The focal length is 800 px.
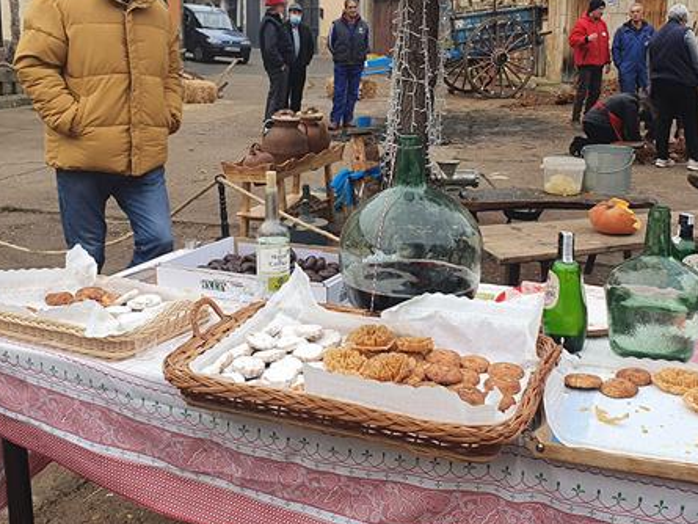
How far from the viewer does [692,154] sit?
329 inches

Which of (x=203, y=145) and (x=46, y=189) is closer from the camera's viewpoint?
(x=46, y=189)

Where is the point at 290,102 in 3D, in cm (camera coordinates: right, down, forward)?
(-74, -203, 1014)

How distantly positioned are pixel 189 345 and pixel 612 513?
0.82 meters

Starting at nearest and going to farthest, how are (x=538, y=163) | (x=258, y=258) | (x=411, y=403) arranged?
(x=411, y=403) → (x=258, y=258) → (x=538, y=163)

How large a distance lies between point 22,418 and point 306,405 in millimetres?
814

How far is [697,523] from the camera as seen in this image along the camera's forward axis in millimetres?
1212

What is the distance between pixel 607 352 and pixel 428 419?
0.61 metres

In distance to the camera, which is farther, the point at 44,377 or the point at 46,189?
the point at 46,189

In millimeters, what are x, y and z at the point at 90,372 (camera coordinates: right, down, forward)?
(-526, 223, 1689)

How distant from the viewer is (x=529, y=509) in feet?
4.29

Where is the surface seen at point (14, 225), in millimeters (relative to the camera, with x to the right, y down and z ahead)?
(-2492, -284, 6148)

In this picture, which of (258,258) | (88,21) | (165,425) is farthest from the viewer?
(88,21)

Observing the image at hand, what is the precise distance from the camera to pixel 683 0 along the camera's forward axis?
1325 centimetres

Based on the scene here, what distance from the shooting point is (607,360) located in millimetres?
1603

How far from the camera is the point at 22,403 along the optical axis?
1822mm

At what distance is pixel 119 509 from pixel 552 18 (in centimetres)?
1631

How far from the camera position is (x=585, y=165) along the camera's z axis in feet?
16.1

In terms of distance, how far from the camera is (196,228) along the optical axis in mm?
6008

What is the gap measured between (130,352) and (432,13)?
14.7 ft

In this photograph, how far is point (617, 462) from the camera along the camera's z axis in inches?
47.9

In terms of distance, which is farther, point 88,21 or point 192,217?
point 192,217

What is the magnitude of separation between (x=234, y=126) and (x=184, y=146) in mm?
2008
